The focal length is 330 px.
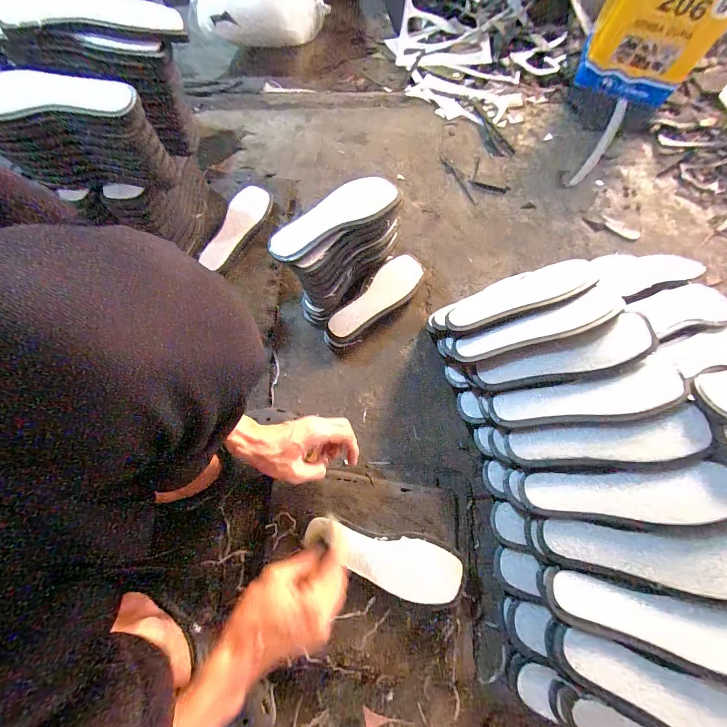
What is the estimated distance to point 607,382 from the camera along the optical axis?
456mm

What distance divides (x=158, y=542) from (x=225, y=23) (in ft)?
3.76

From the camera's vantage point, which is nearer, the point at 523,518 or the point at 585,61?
the point at 523,518

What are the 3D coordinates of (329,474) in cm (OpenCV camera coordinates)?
(-5.5, 18.0, 52.9)

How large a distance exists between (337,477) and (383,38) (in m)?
1.29

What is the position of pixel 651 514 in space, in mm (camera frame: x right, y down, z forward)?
(353, 185, 400)

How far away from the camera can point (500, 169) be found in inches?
31.19

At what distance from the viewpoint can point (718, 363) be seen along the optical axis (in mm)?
487

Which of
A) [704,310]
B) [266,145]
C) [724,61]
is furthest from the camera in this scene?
[724,61]

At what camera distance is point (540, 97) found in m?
0.90

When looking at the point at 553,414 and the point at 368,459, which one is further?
the point at 368,459

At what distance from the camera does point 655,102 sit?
2.719 ft

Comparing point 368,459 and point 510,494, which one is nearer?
point 510,494

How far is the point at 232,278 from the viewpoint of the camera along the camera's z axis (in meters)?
0.62

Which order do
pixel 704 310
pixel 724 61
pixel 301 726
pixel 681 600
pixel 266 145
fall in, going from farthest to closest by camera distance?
pixel 724 61 > pixel 266 145 > pixel 704 310 > pixel 301 726 > pixel 681 600

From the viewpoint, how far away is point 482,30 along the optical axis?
1.00m

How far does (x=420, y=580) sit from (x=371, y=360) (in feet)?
1.16

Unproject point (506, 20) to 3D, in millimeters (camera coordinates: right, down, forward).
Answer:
(428, -1029, 981)

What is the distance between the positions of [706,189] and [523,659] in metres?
1.06

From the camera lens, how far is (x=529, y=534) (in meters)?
0.47

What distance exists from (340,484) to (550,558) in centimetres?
31.1

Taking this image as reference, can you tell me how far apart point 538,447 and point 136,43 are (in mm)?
804

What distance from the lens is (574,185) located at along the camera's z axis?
2.550 feet
